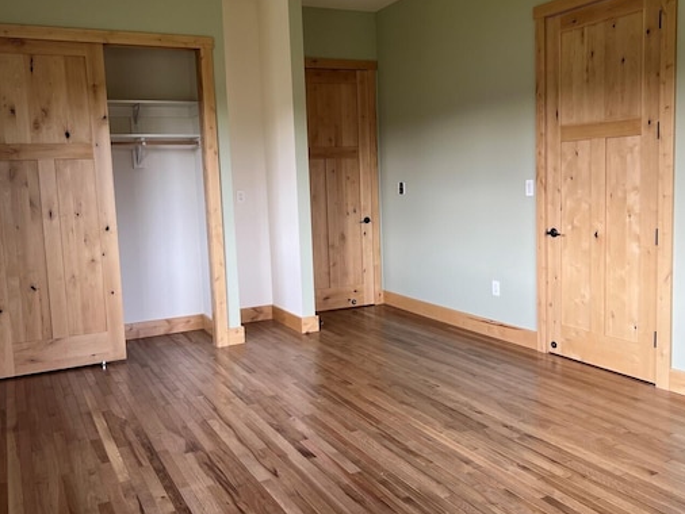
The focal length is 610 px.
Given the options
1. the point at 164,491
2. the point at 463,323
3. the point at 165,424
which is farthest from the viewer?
the point at 463,323

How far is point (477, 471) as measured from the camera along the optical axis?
2.73 meters

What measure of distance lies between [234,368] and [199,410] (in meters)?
0.78

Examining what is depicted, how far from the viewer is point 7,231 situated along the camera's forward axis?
13.4ft

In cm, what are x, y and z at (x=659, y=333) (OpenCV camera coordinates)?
(184, 44, 362)

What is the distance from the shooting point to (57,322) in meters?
4.30

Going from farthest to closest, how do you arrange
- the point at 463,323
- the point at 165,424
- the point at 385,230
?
the point at 385,230, the point at 463,323, the point at 165,424

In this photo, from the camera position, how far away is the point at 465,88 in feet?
16.3

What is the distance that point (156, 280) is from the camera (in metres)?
5.27

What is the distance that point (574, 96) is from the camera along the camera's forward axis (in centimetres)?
403

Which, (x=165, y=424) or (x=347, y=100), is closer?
(x=165, y=424)

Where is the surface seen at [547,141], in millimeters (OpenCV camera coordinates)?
(1419, -803, 4258)

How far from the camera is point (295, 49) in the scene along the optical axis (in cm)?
496

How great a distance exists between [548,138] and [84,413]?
348cm

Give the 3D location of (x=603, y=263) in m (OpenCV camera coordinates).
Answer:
(1.67, 0.04, 3.97)

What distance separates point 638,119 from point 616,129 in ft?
0.50

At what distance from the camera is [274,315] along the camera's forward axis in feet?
18.9

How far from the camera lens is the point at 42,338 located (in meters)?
4.26

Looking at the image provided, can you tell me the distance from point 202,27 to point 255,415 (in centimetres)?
296

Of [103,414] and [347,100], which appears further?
[347,100]

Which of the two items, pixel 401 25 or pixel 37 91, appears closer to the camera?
pixel 37 91

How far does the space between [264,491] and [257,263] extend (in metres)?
3.31

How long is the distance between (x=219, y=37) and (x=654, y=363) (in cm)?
377
